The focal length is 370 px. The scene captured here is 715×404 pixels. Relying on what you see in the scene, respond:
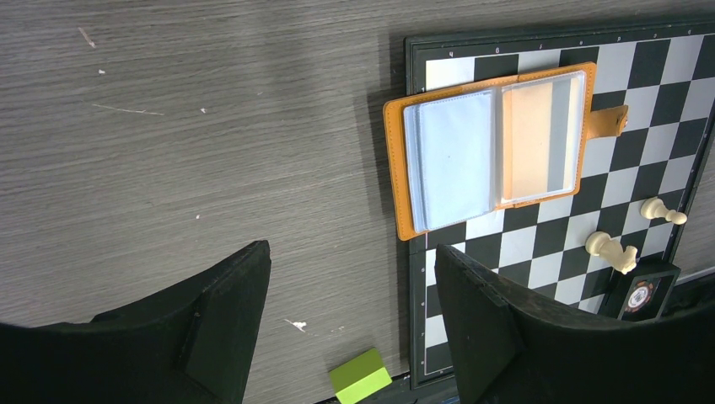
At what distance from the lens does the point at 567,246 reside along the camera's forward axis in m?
0.341

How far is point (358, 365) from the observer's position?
336 millimetres

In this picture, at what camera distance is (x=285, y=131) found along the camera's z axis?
248mm

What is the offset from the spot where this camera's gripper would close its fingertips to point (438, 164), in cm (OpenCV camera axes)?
(6.0, -4.5, 10.5)

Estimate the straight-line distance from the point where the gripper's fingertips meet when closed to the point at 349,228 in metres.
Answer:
0.141

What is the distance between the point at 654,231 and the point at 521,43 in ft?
0.878

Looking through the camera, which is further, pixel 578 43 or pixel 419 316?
pixel 419 316

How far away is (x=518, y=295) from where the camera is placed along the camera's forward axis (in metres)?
0.089

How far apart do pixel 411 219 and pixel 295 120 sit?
10.9cm

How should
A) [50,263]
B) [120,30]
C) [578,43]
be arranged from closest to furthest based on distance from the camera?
[120,30] → [50,263] → [578,43]

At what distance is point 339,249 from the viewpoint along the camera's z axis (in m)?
0.295

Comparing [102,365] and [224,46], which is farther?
[224,46]

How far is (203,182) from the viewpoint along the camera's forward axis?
0.245 meters

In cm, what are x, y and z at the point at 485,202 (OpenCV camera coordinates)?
(9.7, 0.0, 27.7)

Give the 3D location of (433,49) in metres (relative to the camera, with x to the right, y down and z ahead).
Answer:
(0.050, -0.100, 0.235)

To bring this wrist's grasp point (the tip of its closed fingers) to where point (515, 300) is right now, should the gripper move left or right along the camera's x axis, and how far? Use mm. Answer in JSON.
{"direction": "right", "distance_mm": 40}

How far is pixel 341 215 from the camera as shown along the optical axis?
0.285 m

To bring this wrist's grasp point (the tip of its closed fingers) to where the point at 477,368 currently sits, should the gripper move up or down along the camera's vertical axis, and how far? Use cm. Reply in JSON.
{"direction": "down", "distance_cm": 2.7}

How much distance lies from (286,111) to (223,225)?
9.3 cm

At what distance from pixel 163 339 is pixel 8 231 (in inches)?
9.29

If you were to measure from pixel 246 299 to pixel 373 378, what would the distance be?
0.826 ft

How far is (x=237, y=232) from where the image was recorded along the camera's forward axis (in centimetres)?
26.5

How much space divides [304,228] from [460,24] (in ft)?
0.609

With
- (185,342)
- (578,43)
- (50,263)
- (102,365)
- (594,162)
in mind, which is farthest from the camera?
(594,162)

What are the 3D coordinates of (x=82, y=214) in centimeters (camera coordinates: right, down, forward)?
(-17.6, 0.7, 23.0)

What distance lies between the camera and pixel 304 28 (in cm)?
22.8
